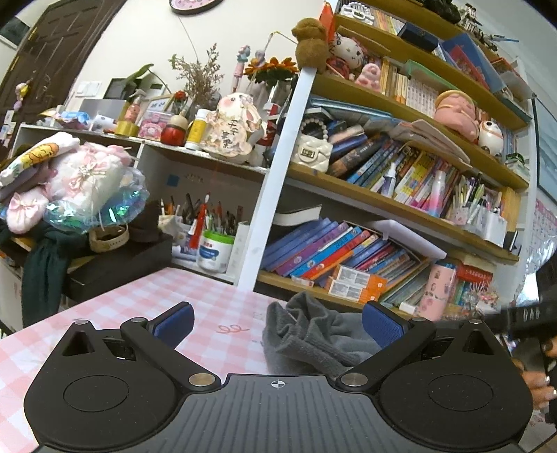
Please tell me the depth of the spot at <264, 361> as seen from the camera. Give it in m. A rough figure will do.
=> 0.31m or so.
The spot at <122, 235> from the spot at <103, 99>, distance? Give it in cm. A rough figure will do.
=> Looks like 88cm.
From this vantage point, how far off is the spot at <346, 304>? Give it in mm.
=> It's roughly 638mm from the lens.
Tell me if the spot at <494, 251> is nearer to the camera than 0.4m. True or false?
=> False
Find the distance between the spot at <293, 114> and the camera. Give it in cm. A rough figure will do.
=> Somewhere near 59cm.
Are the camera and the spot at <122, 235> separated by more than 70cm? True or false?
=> False
